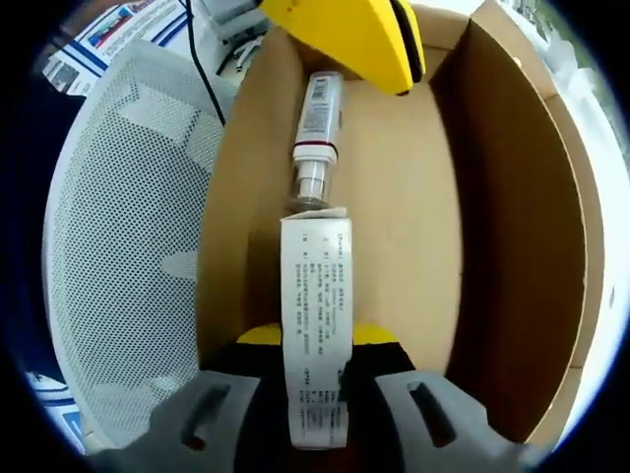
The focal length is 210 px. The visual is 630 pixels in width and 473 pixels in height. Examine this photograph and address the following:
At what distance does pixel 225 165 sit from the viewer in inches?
2.91

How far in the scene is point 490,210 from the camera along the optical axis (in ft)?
0.343

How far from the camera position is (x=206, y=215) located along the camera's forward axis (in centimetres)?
6.6

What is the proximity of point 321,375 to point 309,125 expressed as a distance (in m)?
0.143

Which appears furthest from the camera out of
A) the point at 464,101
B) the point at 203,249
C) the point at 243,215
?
the point at 464,101

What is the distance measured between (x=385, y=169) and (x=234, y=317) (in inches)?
5.22

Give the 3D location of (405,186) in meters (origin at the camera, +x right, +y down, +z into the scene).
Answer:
(0.063, -0.033, 0.134)

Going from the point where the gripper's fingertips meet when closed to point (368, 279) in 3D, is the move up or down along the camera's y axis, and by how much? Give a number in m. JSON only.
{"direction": "up", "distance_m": 0.025}

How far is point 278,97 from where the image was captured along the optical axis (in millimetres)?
106

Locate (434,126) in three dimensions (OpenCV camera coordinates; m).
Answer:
(0.098, -0.088, 0.134)

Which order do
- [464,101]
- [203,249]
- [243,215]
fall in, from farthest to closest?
[464,101] → [243,215] → [203,249]

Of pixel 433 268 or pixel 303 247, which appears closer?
pixel 303 247

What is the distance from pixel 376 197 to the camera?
137 mm

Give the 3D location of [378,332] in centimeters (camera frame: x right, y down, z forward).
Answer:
(3.0, 4.7, 8.7)

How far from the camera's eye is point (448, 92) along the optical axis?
131 mm

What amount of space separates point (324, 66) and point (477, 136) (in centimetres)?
13.8

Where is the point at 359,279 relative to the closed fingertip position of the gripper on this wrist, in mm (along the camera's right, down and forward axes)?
(18, -25, 4)

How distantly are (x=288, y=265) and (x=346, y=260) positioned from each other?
23mm

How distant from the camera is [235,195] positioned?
8.2 cm

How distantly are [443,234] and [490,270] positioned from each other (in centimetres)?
4.5

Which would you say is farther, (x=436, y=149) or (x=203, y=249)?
(x=436, y=149)

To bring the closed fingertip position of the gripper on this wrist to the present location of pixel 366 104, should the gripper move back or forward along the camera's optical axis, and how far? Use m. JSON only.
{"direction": "forward", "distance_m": 0.023}

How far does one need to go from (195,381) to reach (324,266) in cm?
6.6

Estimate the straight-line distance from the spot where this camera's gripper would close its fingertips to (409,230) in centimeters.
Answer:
7.7

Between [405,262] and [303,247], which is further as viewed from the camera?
[405,262]

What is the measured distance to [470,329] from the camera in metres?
0.103

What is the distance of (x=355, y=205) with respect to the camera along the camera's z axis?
14.0 cm
